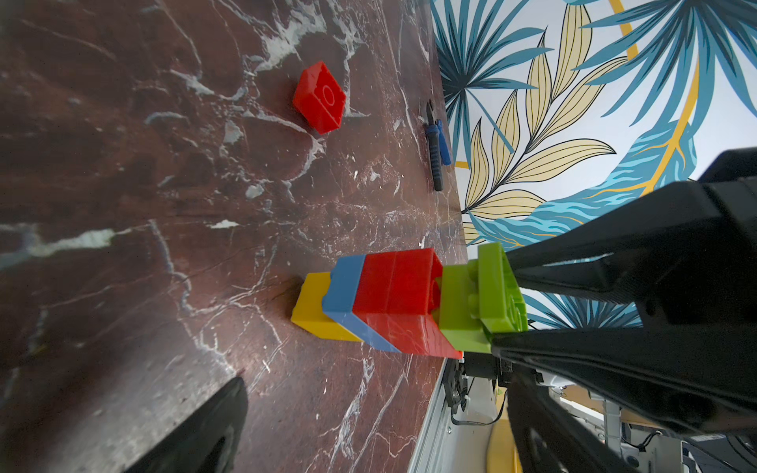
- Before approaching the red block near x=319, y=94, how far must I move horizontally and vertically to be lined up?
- 0.042 meters left, 0.087 meters up
